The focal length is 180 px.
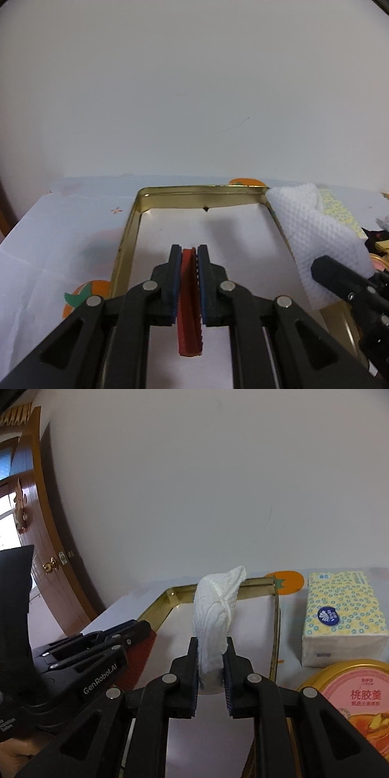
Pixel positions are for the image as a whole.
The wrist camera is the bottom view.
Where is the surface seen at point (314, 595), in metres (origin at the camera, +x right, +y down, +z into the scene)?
(0.128, 0.011, 0.167)

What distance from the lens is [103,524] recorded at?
0.53 metres

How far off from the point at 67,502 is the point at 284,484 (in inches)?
30.83

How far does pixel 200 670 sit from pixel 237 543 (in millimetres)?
306

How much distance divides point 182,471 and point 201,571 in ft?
0.78

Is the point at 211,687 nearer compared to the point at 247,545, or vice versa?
the point at 211,687

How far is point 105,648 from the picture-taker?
5.37 inches

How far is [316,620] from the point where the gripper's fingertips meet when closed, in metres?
0.10

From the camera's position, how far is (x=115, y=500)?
1.516 ft

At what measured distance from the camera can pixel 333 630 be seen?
0.386ft

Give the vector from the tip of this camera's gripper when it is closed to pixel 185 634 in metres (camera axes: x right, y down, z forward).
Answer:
(-0.025, 0.029, 0.132)

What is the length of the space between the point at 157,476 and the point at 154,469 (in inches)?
0.71

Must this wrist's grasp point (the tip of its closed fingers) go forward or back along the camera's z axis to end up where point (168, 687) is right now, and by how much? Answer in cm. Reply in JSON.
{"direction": "back", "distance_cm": 5.4}

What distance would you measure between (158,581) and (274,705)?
503mm

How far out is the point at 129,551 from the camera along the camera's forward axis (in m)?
0.53

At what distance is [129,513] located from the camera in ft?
1.51

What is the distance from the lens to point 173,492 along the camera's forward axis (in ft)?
1.21

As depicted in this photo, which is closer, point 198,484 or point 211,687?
point 211,687

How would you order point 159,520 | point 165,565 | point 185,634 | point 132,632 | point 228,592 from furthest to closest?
point 165,565
point 159,520
point 185,634
point 132,632
point 228,592

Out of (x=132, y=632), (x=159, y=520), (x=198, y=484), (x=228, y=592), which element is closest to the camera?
(x=228, y=592)

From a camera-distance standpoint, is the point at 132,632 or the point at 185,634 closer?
the point at 132,632

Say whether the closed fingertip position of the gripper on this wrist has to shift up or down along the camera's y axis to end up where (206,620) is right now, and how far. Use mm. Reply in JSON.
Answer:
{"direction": "up", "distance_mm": 23}

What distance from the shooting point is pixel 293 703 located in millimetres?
59

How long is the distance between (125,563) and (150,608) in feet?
1.10

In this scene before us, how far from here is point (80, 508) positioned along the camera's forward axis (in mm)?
560

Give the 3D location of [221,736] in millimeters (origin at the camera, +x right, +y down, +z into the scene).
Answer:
(20, 127, 113)

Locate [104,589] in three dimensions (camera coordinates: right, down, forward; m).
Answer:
(-0.390, 0.020, 0.728)
